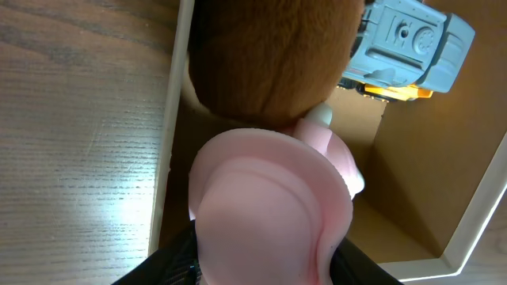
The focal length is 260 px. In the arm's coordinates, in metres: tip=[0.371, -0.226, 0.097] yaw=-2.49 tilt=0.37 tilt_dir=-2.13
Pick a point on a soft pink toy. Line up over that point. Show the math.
Soft pink toy: at (270, 202)
Spot straight below the gripper: (252, 233)
Offset right in the image ≈ 0.001 m
Offset up in the image ≈ 0.021 m
Image right, in the arm's axes = (cos(yaw), sin(yaw)) = (cos(-2.49), sin(-2.49)) = (-0.795, -0.606)
Image up, in the arm's axes = (-sin(yaw), cos(yaw)) = (0.606, -0.795)
Move = offset right × image right + offset up × image up = 0.001 × (-0.795, -0.606) + 0.021 × (0.606, -0.795) = (0.012, -0.017) m
New position = tip + move = (0.371, -0.226) + (0.012, -0.017) = (0.383, -0.243) m
Length of the move = √(0.012² + (-0.017)²) = 0.021 m
Lined up before the move (within 0.02 m)? 0.021 ≥ 0.02, so no
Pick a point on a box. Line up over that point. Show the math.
Box: at (426, 143)
Spot straight below the gripper: (252, 233)
Offset right in the image ≈ 0.151 m
Offset up in the image ≈ 0.003 m
Image right, in the arm's axes = (cos(yaw), sin(yaw)) = (cos(-2.49), sin(-2.49)) = (-0.795, -0.606)
Image up, in the arm's axes = (-sin(yaw), cos(yaw)) = (0.606, -0.795)
Move = offset right × image right + offset up × image up = 0.151 × (-0.795, -0.606) + 0.003 × (0.606, -0.795) = (-0.118, -0.094) m
New position = tip + move = (0.371, -0.226) + (-0.118, -0.094) = (0.253, -0.320) m
Length of the move = √((-0.118)² + (-0.094)²) = 0.151 m
Lined up before the move (within 0.02 m)? 0.151 ≥ 0.02, so no
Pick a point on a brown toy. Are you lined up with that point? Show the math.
Brown toy: at (270, 47)
Spot straight below the gripper: (252, 233)
Offset right in the image ≈ 0.016 m
Offset up in the image ≈ 0.066 m
Image right, in the arm's axes = (cos(yaw), sin(yaw)) = (cos(-2.49), sin(-2.49)) = (-0.795, -0.606)
Image up, in the arm's axes = (-sin(yaw), cos(yaw)) = (0.606, -0.795)
Move = offset right × image right + offset up × image up = 0.016 × (-0.795, -0.606) + 0.066 × (0.606, -0.795) = (0.027, -0.062) m
New position = tip + move = (0.371, -0.226) + (0.027, -0.062) = (0.398, -0.288) m
Length of the move = √(0.027² + (-0.062)²) = 0.068 m
Lined up (within 0.02 m)? 0.068 ≥ 0.02, so no
